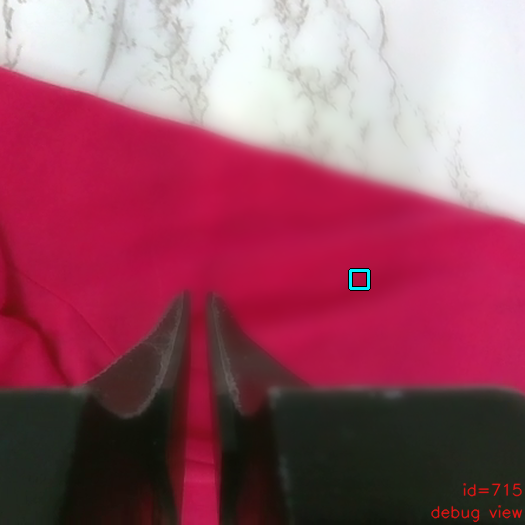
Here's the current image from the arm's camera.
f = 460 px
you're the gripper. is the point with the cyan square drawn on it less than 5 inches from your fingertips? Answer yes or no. yes
